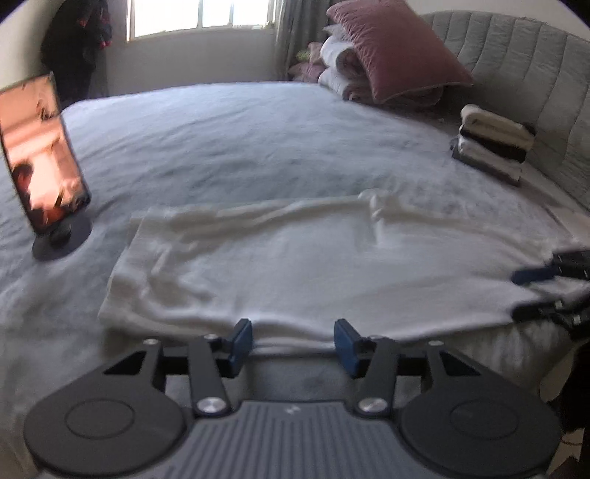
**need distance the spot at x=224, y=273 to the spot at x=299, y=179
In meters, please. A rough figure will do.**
0.19

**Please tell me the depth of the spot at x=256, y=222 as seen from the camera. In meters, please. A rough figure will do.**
0.24

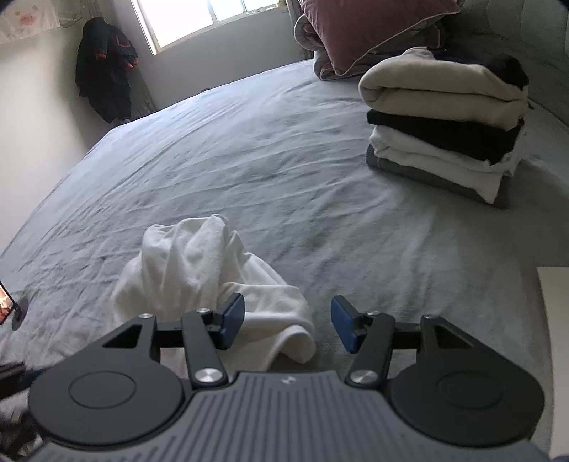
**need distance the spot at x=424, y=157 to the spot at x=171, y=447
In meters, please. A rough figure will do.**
0.31

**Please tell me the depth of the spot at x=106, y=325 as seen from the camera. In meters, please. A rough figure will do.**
0.25

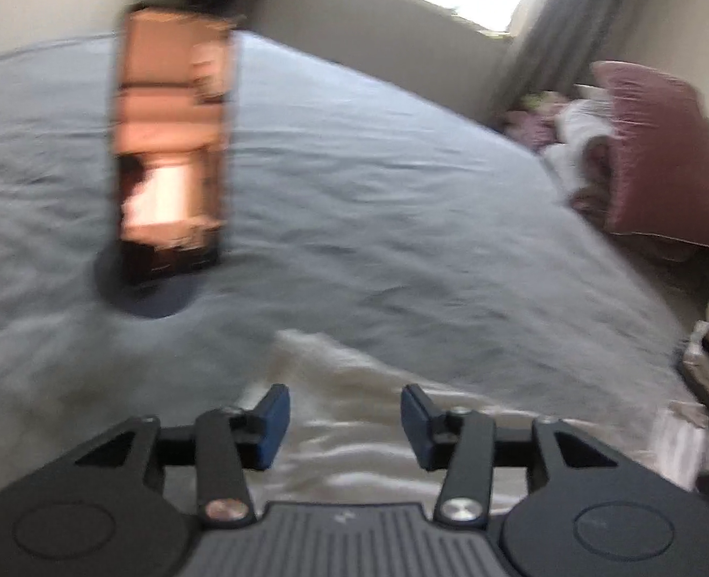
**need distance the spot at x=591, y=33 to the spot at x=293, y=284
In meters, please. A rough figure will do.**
2.59

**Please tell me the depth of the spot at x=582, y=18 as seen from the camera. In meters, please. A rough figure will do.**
1.71

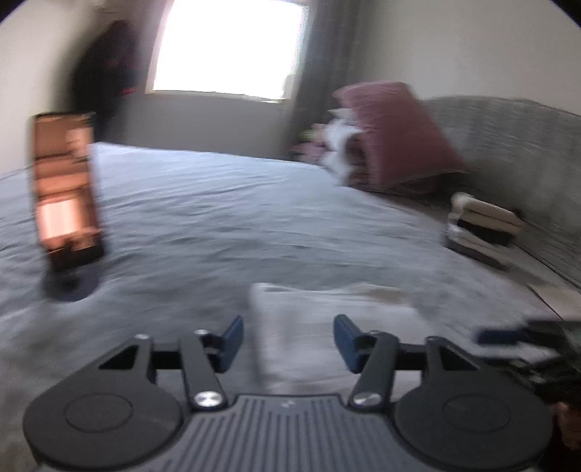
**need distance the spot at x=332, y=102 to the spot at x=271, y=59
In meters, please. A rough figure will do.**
0.78

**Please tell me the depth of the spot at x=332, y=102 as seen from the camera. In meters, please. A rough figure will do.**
2.29

